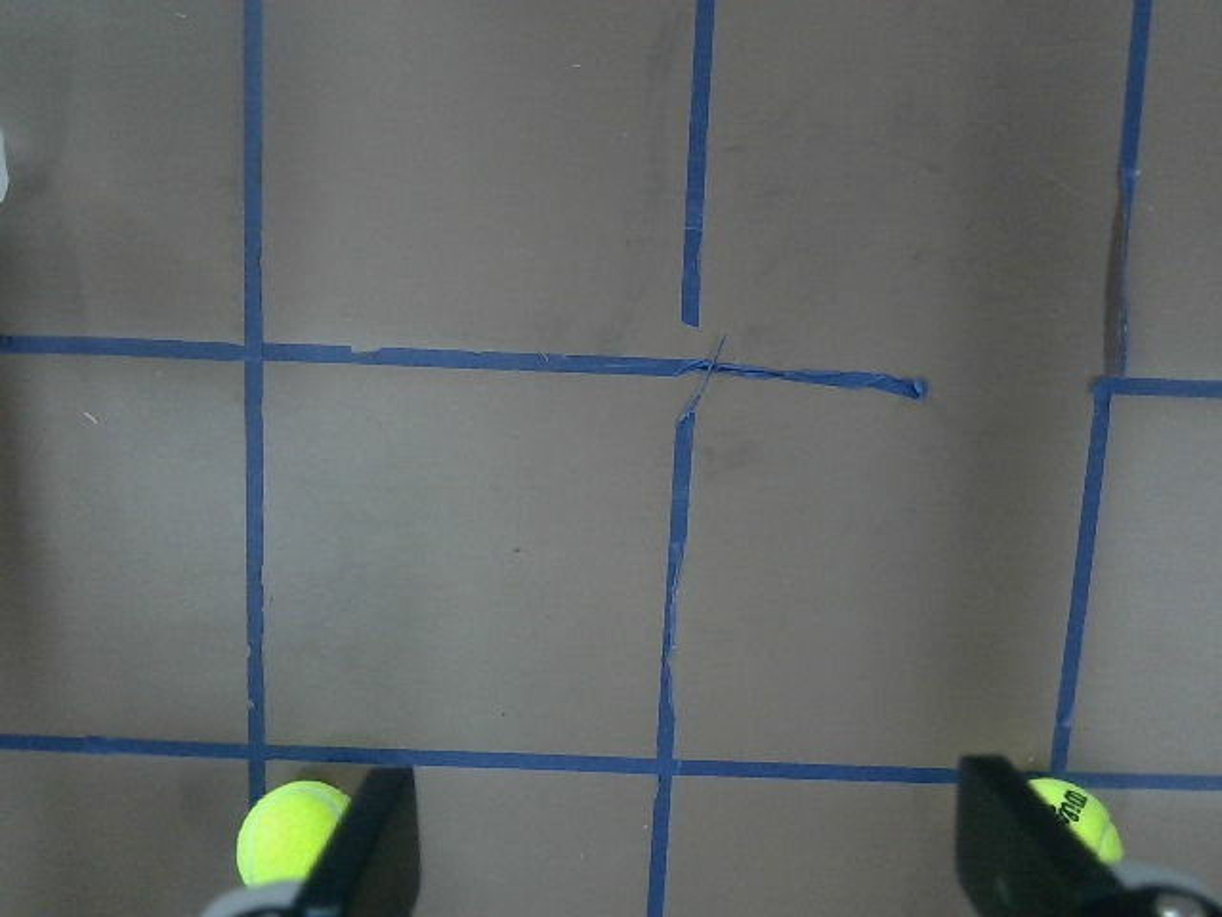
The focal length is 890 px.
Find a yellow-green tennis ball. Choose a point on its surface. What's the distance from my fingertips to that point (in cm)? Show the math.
Where the fingertips would meet: pixel (680, 781), depth ≈ 16.0 cm
Yellow-green tennis ball: pixel (1075, 807), depth ≈ 49.9 cm
Forward = object depth − fingertip depth = 49.9 − 16.0 = 33.9 cm
Right of the fingertips ≈ 24.9 cm
Down from the fingertips ≈ 13.8 cm
Total distance = √(forward² + right² + down²) = √(33.9² + 24.9² + 13.8²) = 44.3 cm
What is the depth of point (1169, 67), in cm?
48.2
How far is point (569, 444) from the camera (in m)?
0.507
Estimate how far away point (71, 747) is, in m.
0.529
